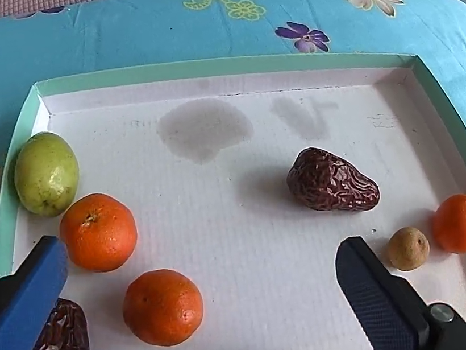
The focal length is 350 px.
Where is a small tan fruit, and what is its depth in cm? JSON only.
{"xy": [408, 249], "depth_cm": 15.4}
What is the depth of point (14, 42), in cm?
28.7
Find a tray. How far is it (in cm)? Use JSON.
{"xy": [229, 68], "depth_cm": 23.0}
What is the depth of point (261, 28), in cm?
29.6
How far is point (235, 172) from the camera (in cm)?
20.7
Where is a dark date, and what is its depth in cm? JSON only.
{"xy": [332, 180], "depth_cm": 17.1}
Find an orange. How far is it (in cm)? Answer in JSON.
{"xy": [99, 231], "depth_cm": 15.3}
